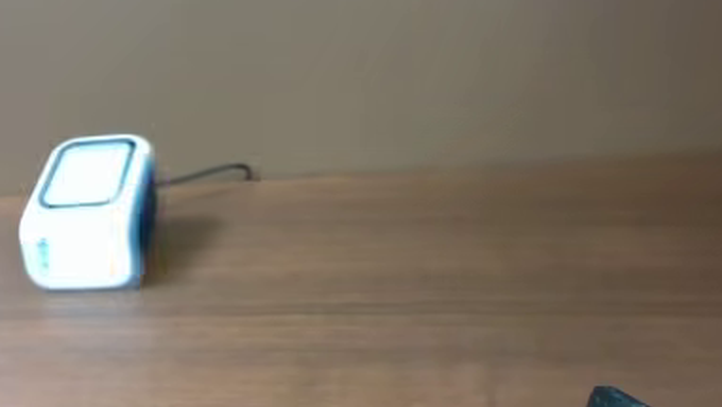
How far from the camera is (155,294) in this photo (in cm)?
45.8

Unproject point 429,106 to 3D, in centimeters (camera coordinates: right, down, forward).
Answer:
(6.5, -9.4, 60.8)

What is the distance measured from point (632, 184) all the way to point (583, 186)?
0.04m

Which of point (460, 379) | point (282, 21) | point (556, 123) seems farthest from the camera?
point (556, 123)

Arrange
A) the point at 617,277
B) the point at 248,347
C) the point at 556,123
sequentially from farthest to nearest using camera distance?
the point at 556,123 > the point at 617,277 > the point at 248,347

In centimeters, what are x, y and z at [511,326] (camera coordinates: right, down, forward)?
(9.4, 7.8, 40.6)

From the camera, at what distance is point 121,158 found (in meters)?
0.50

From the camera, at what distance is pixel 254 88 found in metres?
0.60

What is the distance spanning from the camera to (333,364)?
38.0 centimetres

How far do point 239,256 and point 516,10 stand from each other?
0.33 meters

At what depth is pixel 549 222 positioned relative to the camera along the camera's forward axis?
522 millimetres

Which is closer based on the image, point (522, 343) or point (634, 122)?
point (522, 343)

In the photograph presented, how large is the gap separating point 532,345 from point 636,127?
1.065 feet

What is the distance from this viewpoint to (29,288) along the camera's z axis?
47.3 cm

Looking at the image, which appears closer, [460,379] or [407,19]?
[460,379]

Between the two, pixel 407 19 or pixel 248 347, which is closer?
pixel 248 347

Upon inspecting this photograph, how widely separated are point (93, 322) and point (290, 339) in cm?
14.9

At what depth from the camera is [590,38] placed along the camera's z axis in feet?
1.91

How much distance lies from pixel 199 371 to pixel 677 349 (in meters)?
0.28

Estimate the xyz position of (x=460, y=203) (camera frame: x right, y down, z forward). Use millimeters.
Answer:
(86, 0, 562)

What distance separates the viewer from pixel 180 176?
638mm

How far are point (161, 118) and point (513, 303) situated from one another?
387 mm

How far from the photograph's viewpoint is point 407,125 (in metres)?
0.62
